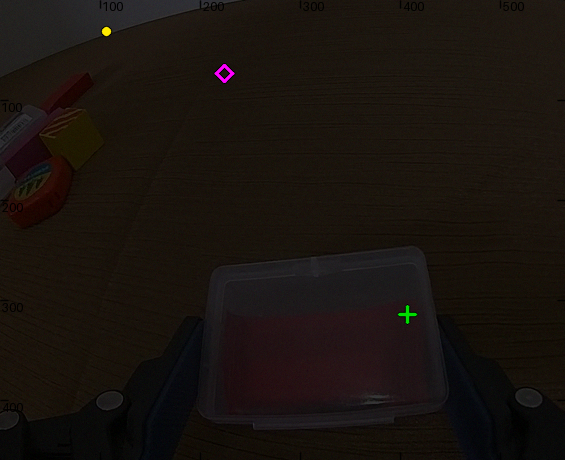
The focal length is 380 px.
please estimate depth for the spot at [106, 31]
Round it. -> Judging by eye, the spot at [106, 31] is 18 inches from the camera.
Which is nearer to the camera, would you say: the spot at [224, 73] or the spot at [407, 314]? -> The nearer to the camera, of the spot at [224, 73] and the spot at [407, 314], is the spot at [407, 314].
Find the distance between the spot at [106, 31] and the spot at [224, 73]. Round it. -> The direct distance between the spot at [106, 31] and the spot at [224, 73] works out to 14 inches.
